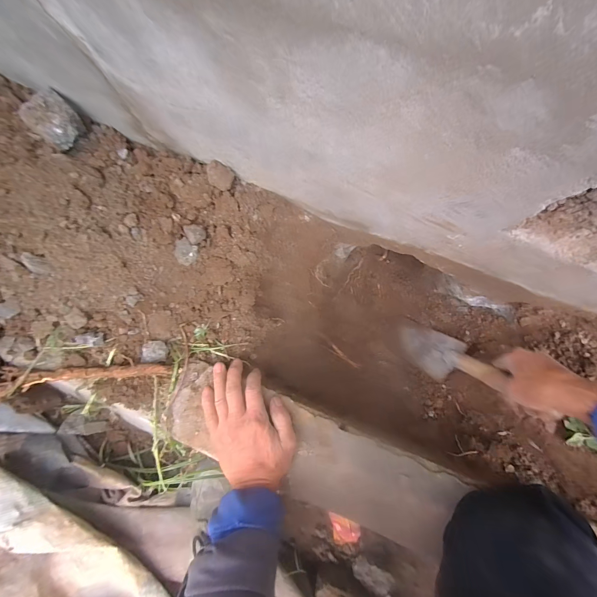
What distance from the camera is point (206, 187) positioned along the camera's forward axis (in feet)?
1.389

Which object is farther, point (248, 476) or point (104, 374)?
point (104, 374)

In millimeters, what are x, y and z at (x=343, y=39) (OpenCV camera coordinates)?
(26, -149, 169)

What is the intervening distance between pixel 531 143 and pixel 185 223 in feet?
1.296

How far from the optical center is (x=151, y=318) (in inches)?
17.24

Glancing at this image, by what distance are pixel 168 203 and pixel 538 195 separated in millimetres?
441

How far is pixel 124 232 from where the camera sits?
0.412 metres

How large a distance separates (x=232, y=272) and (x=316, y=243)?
0.162 metres

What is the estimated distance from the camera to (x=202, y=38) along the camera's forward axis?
0.692ft

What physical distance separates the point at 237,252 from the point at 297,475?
0.318 m

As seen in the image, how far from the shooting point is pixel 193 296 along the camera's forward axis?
1.423ft

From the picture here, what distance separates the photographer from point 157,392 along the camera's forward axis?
0.441 m

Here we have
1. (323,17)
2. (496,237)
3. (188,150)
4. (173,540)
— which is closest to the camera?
(323,17)

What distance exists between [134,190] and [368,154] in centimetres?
34.6

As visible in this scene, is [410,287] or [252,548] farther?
[410,287]

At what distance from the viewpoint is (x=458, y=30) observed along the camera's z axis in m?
0.142

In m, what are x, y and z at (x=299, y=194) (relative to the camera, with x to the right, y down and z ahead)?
(0.001, -0.145, 0.408)

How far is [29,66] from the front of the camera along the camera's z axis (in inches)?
13.94

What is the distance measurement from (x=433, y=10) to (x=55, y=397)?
687mm

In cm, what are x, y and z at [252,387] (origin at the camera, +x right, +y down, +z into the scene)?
(-6.1, 11.9, 39.3)

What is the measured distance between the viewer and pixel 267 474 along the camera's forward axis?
36.0cm

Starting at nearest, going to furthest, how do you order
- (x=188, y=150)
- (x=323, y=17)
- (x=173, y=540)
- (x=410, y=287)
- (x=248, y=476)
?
(x=323, y=17) < (x=248, y=476) < (x=188, y=150) < (x=173, y=540) < (x=410, y=287)

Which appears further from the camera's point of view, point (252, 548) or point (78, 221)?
point (78, 221)
